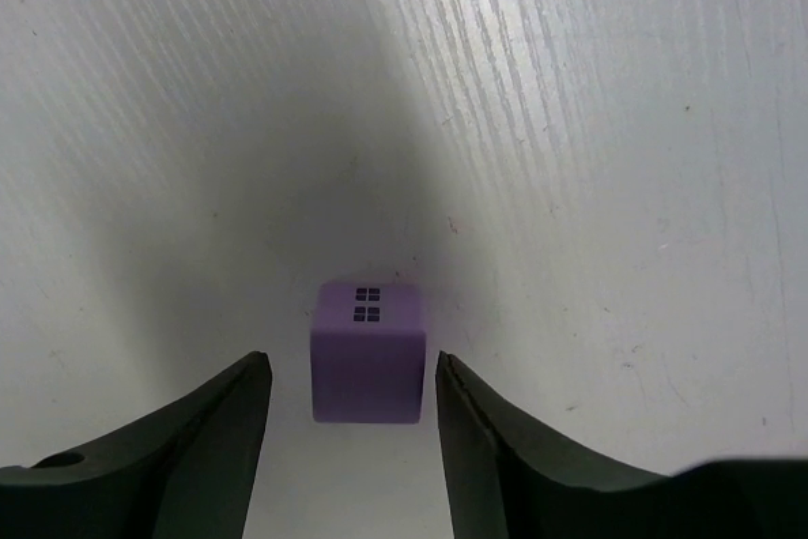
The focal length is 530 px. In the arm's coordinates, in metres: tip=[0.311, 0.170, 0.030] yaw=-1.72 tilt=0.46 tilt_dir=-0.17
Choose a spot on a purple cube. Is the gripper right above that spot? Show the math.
Purple cube: at (366, 331)
Going straight down, the gripper lands at: (351, 365)
Error right in the image: about 0.005 m
Error up in the image: about 0.016 m
Image right, in the arm's axes = (cos(yaw), sin(yaw)) = (cos(-1.72), sin(-1.72)) = (-0.149, -0.989)
Image up, in the arm's axes = (-sin(yaw), cos(yaw)) = (0.989, -0.149)
Move = error right * image right + error up * image up = 0.005 * (-0.149, -0.989) + 0.016 * (0.989, -0.149) = (0.015, -0.007) m
New position = tip + move = (0.311, 0.170) + (0.015, -0.007) = (0.326, 0.163) m
Length of the move = sqrt(0.015^2 + (-0.007)^2) = 0.017 m
Lined up (within 0.02 m)? 0.017 < 0.02, so yes
